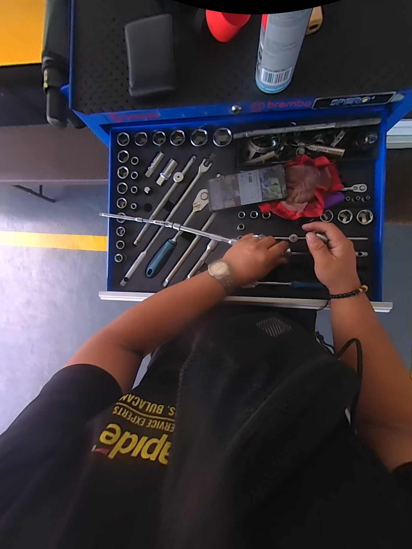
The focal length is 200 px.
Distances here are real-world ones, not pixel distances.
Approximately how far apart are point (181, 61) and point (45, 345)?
1.89 meters

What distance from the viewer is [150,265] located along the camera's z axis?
0.48 meters

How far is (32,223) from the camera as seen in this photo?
1484 mm

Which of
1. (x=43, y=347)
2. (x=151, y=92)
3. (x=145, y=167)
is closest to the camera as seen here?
(x=151, y=92)

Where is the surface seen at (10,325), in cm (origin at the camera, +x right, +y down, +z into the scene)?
(-149.8, 39.3, 154.9)

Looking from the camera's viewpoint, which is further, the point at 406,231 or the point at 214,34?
the point at 406,231

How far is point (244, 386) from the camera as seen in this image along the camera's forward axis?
17.9 centimetres

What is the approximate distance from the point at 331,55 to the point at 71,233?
170.2cm

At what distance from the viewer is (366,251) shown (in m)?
0.42

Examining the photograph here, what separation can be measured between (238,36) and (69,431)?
2.023 ft

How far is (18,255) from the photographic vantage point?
153.8 cm

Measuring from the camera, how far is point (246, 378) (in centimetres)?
18.3

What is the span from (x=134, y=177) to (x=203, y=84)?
0.745 feet

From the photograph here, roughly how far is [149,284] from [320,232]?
37.5 cm

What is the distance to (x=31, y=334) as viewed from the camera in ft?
5.12

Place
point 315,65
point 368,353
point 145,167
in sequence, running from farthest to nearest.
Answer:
1. point 315,65
2. point 145,167
3. point 368,353

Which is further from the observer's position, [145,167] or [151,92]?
[145,167]

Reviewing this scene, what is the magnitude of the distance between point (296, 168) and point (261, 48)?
199 millimetres

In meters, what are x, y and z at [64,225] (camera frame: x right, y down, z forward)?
(-1.054, -0.364, 1.504)

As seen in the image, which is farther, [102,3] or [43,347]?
[43,347]

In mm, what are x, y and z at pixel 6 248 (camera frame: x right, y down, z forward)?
(-1512, -199, 1530)

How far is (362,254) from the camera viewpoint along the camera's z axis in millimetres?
422

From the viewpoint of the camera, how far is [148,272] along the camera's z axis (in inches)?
18.68
